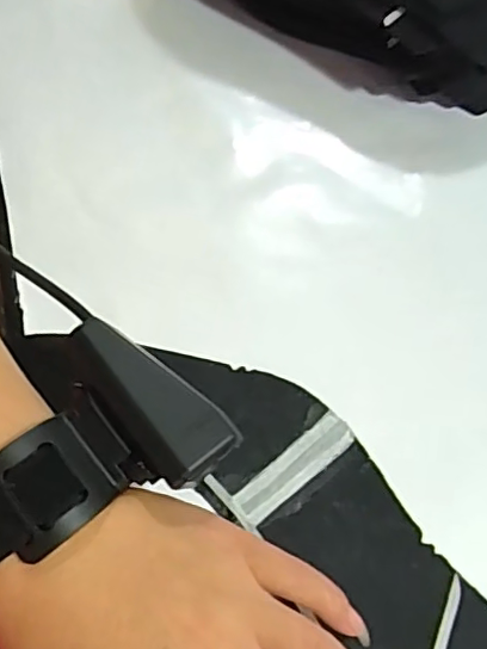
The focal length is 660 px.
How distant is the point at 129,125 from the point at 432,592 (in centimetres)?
27.9

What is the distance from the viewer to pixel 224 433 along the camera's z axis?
0.746 ft

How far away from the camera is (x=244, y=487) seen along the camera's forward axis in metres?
0.285

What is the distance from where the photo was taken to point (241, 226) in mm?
348

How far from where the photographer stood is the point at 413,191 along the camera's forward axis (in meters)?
0.370

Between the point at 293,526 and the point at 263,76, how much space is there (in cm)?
25.7

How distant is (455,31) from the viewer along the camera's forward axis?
13.92 inches

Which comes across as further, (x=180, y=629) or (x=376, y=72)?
(x=376, y=72)

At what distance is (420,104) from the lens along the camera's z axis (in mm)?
400

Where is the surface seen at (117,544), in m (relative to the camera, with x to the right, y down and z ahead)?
(-0.042, 0.071, 0.208)

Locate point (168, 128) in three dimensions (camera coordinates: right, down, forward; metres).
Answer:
(-0.044, -0.109, 0.373)

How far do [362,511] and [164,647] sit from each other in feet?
0.377

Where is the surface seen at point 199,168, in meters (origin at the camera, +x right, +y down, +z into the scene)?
(-0.026, -0.083, 0.360)

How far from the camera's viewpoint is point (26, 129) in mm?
370

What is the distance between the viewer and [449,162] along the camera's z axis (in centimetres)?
38.3

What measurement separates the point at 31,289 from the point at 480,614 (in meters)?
0.241

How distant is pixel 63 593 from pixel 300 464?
12.7 cm

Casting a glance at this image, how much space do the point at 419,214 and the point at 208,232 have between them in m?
0.110

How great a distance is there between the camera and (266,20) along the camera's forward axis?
42.0 cm
